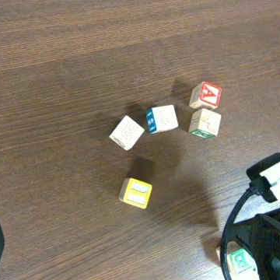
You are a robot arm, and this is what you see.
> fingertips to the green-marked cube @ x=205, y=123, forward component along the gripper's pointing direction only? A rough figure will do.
25 centimetres.
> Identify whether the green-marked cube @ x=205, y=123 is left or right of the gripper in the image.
Right.
